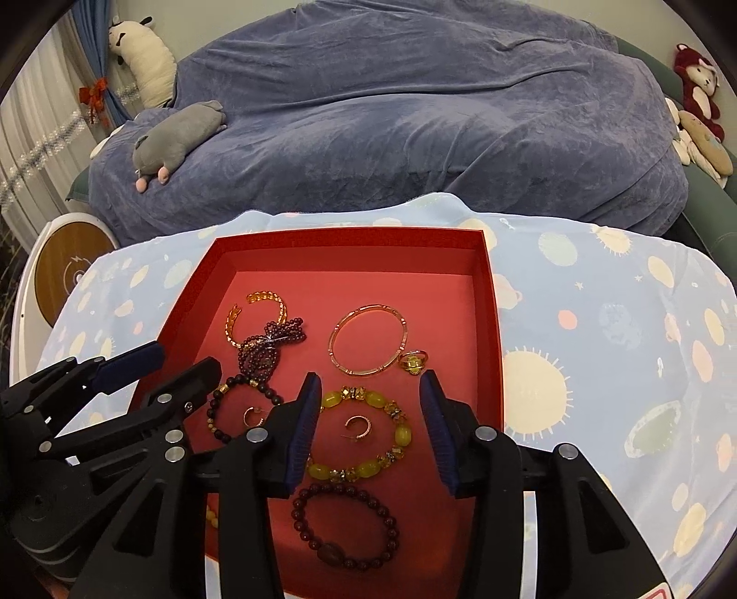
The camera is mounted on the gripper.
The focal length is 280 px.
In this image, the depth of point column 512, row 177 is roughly 59 cm.
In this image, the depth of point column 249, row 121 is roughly 88 cm.
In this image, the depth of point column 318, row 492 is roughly 15 cm.
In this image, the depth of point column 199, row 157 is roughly 72 cm.
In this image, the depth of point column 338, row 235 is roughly 22 cm.
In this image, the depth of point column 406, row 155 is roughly 60 cm.
